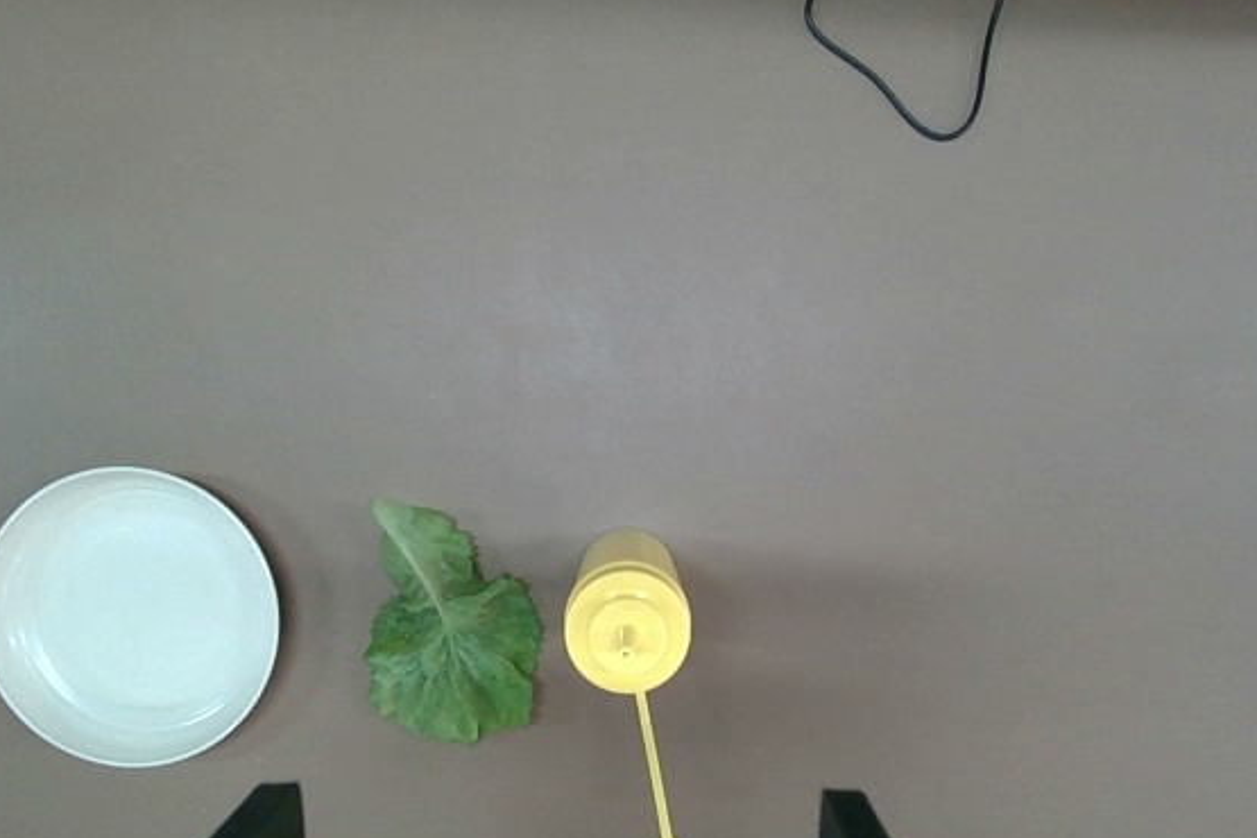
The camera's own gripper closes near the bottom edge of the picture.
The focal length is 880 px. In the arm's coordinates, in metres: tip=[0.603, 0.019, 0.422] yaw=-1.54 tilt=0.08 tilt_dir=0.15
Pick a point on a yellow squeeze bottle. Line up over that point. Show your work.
Yellow squeeze bottle: pixel (630, 619)
Spot straight below the gripper: (606, 598)
Error right in the picture ~ 0.012 m
Error up in the picture ~ -0.008 m
Picture right, in the arm's axes = (cos(yaw), sin(yaw)) = (cos(-1.54), sin(-1.54)) = (0.031, -1.000)
Picture up, in the arm's axes = (-sin(yaw), cos(yaw)) = (1.000, 0.031)
Move = error right * picture right + error up * picture up = 0.012 * (0.031, -1.000) + (-0.008) * (1.000, 0.031) = (-0.008, -0.012) m
Target = tip + move = (0.603, 0.019) + (-0.008, -0.012) = (0.595, 0.007) m
Distance to move = sqrt((-0.008)**2 + (-0.012)**2) = 0.014 m
Lined up to begin with (within 0.02 m)? 0.014 < 0.02, so yes
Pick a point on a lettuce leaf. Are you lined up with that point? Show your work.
Lettuce leaf: pixel (454, 648)
Spot straight below the gripper: (606, 598)
Error right in the picture ~ -0.104 m
Error up in the picture ~ -0.056 m
Picture right, in the arm's axes = (cos(yaw), sin(yaw)) = (cos(-1.54), sin(-1.54)) = (0.031, -1.000)
Picture up, in the arm's axes = (-sin(yaw), cos(yaw)) = (1.000, 0.031)
Move = error right * picture right + error up * picture up = -0.104 * (0.031, -1.000) + (-0.056) * (1.000, 0.031) = (-0.059, 0.102) m
Target = tip + move = (0.603, 0.019) + (-0.059, 0.102) = (0.544, 0.121) m
Distance to move = sqrt((-0.059)**2 + 0.102**2) = 0.118 m
Lined up (within 0.02 m)? 0.118 >= 0.02, so no
